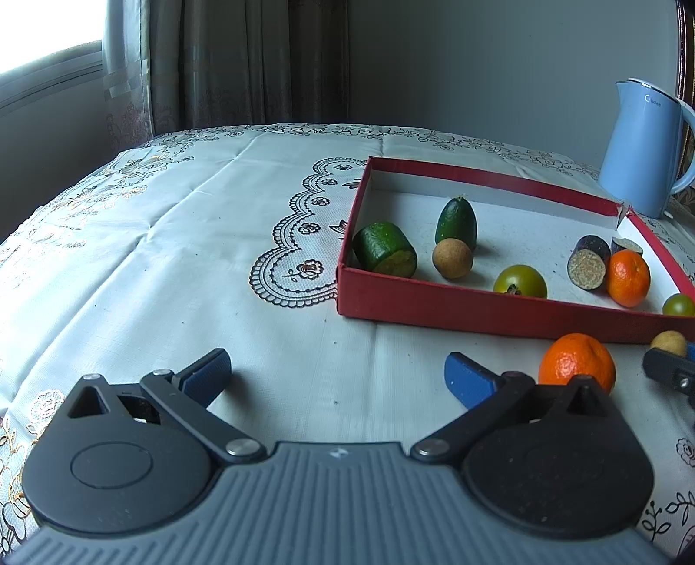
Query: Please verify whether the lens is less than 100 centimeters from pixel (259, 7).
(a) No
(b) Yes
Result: b
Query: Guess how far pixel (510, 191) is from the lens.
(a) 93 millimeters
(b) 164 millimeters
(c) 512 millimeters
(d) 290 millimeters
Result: d
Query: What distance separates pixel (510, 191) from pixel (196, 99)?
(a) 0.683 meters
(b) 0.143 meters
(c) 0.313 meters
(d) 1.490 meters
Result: a
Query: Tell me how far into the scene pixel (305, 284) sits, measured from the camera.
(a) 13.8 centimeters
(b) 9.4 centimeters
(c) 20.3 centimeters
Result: c
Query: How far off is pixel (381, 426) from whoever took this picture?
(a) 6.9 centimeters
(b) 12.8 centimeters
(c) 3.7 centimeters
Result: b
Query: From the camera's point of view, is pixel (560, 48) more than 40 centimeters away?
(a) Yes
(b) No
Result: a
